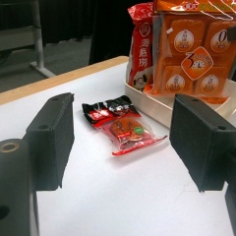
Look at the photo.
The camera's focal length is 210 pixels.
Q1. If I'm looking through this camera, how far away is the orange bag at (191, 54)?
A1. 15.3 in

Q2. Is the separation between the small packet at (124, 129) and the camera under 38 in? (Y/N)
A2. Y

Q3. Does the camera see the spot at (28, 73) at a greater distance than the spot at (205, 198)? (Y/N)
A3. Y

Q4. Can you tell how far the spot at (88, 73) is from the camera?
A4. 24.6 in

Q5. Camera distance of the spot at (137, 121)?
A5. 16.6 in

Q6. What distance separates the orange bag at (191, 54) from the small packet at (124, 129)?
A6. 7.1 in

